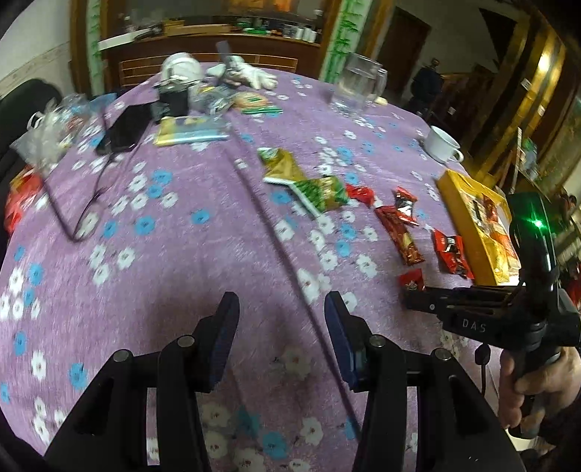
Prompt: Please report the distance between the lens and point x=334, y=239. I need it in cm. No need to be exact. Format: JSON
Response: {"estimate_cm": 24}

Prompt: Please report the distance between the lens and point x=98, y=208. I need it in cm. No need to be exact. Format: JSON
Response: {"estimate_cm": 19}

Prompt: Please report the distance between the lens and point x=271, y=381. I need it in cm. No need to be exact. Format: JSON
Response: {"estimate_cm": 14}

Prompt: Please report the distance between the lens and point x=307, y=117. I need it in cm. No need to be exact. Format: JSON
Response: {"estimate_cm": 40}

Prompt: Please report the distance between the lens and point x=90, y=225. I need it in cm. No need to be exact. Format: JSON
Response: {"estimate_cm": 17}

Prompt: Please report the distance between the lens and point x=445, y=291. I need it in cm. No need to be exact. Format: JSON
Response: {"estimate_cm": 18}

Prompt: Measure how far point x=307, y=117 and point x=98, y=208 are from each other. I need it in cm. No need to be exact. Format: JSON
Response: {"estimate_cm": 38}

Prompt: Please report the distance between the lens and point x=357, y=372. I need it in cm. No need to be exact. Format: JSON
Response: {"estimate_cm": 7}

